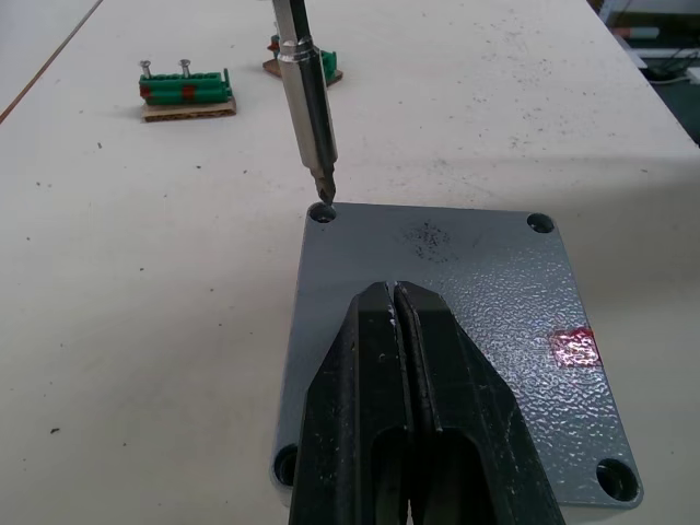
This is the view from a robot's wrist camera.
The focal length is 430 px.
Of the lid at column 481, row 273 and the spot at pixel column 15, row 97, the shallower in depth is the lid at column 481, row 273.
Of the spot at pixel column 578, row 419 and the spot at pixel column 126, row 389, the shallower in depth is the spot at pixel column 578, row 419.
Of the spot at pixel column 569, row 395 and the spot at pixel column 521, row 426, the shallower in depth is the spot at pixel column 521, row 426.
